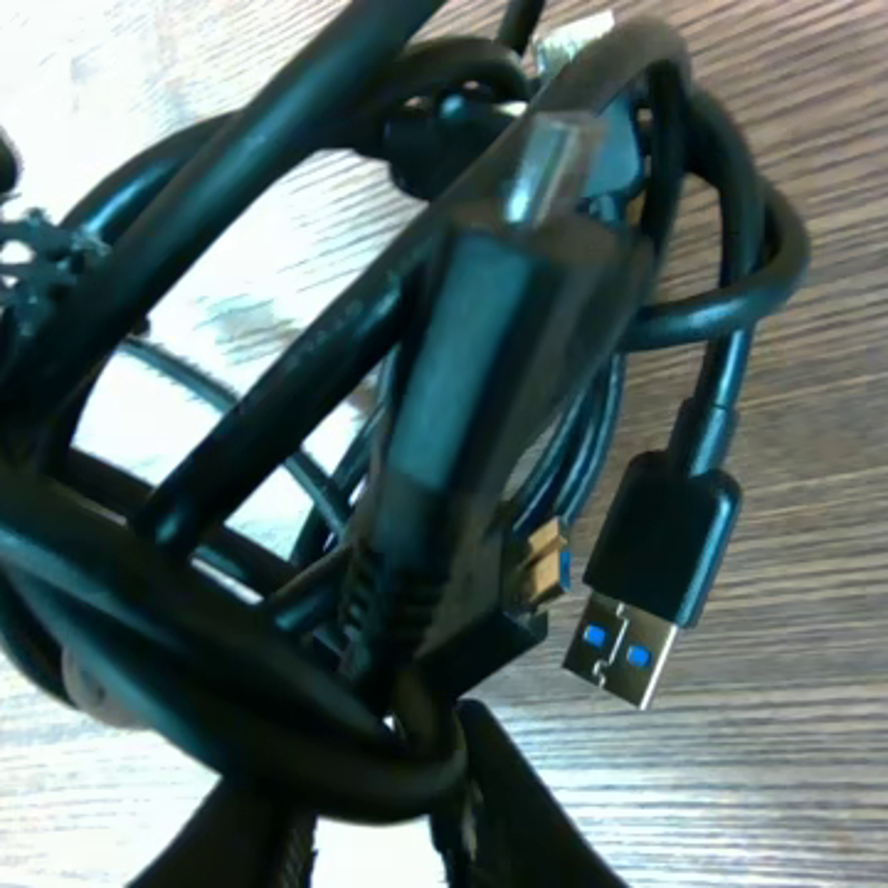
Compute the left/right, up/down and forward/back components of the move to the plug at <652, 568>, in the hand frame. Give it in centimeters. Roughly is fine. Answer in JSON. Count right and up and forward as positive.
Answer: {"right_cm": 4, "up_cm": 1, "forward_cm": 3}
